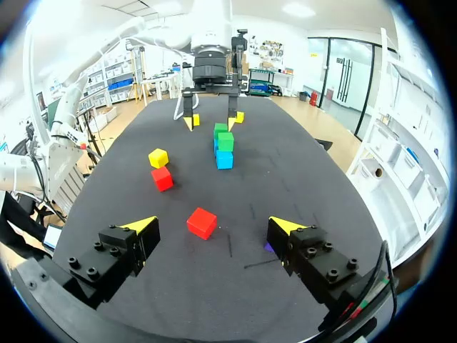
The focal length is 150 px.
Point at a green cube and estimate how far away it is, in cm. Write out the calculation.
Pixel: (226, 141)
Edge pixels: (226, 132), (226, 151)
Apparent size = 151 - 132 = 19 px
Actual size ~ 4.0 cm
Depth = focal length * actual size / apparent size = 150 * 4.0 / 19 = 31.6 cm
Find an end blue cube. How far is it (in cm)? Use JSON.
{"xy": [224, 157], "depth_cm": 30.2}
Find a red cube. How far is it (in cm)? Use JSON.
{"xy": [162, 178], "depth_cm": 25.2}
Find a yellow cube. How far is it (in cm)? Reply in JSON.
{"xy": [159, 156], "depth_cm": 29.9}
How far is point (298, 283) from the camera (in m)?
0.138
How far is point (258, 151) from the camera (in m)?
0.371
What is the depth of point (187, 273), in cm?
15.9
